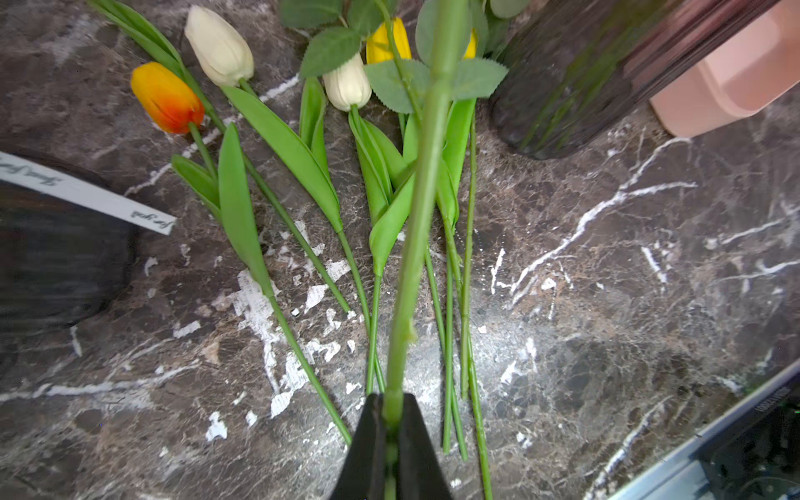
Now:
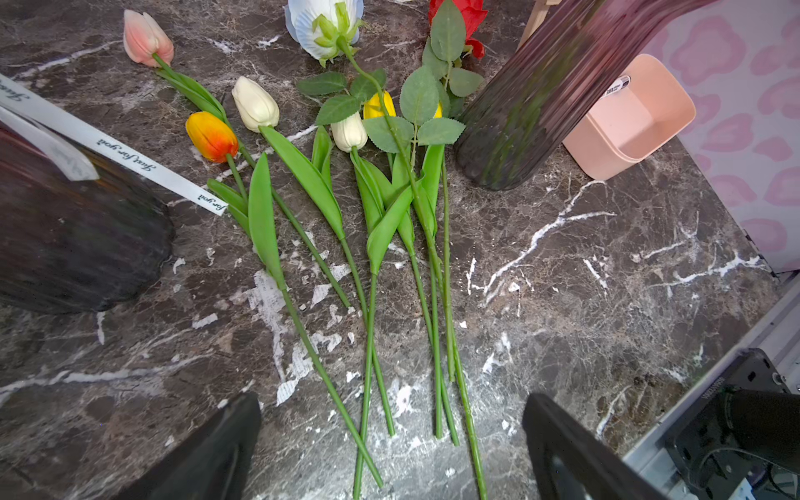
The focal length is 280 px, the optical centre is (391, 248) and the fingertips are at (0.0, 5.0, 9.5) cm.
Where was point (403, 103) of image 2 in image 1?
[421, 39]
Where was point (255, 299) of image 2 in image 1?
[241, 304]
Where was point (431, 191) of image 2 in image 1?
[453, 165]
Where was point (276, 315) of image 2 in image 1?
[266, 321]
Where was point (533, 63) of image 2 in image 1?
out of view
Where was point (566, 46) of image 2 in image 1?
out of view
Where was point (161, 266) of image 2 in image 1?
[128, 269]
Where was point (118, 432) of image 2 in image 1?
[110, 444]
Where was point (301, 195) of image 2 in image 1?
[288, 174]
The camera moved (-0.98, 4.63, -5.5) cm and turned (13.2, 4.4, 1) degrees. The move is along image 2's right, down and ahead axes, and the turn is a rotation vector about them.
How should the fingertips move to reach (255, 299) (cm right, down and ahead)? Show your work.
Same point in image 1: (241, 304)
Lens distortion: small
Corrected for the turn = (241, 304) rotated by (-13.2, -4.4, -1) degrees = (200, 384)
Parallax in y = 384 - 299 = 85 px
Pixels from centre = 384 - 248 = 136 px
Depth = (focal length · move down - pixels from centre · move ahead) / parallax = (280 · 4.63 - 136 · (-5.5)) / 85 = (1296.4 - (-748)) / 85 = 2044.4 / 85 = 24.1 cm
Right of the camera ≈ -11.6 cm
Down from the camera ≈ 4.1 cm
From the fingertips = (right, down, depth) - fingertips = (-11.6, 4.1, 24.1) - (0.0, 5.0, 9.5) = (-11.6, -0.9, 14.6) cm
Would closing now pinch that exact spot? no
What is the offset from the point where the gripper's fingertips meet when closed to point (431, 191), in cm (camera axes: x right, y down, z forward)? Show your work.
Same point in image 1: (453, 165)
Lens distortion: small
Corrected for the turn = (453, 165) rotated by (-13.2, -4.4, -1) degrees = (428, 232)
Parallax in y = 232 - 191 = 41 px
Pixels from centre = 232 - 248 = -16 px
Depth = (focal length · move down - pixels from centre · move ahead) / parallax = (280 · 4.63 - (-16) · (-5.5)) / 41 = (1296.4 - 88) / 41 = 1208.4 / 41 = 29.5 cm
Right of the camera ≈ 4.2 cm
Down from the camera ≈ -5.6 cm
From the fingertips = (right, down, depth) - fingertips = (4.2, -5.6, 29.5) - (0.0, 5.0, 9.5) = (4.2, -10.6, 20.0) cm
Would closing now pinch that exact spot? no
